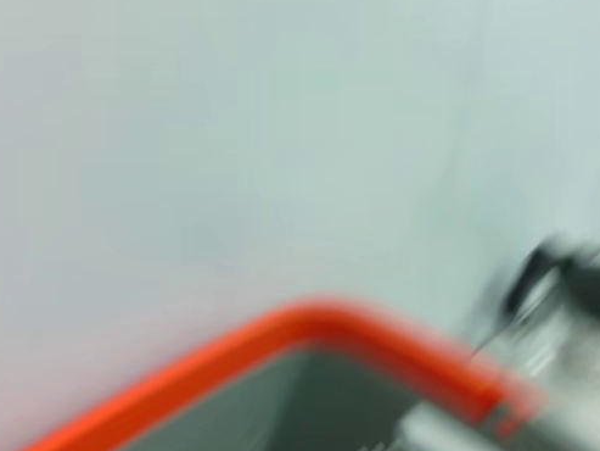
- closer one? the spot at (x=509, y=360) / the spot at (x=90, y=60)
- The spot at (x=90, y=60)
- The spot at (x=156, y=279) is less than 65 centimetres from camera, true? Return a boolean.
- True
- Kindly provide the distance between the spot at (x=90, y=60) and the spot at (x=509, y=360). Roughly is fine.
- About 46 centimetres
- What's the z-distance of the spot at (x=431, y=166) from the camera? Roughly is fine.
- About 46 centimetres
- What's the camera's distance to the spot at (x=330, y=34)? Roughly is fine.
- About 35 centimetres
- Distance between the spot at (x=514, y=182) and the spot at (x=330, y=34) please
Roughly is fine.
- About 26 centimetres
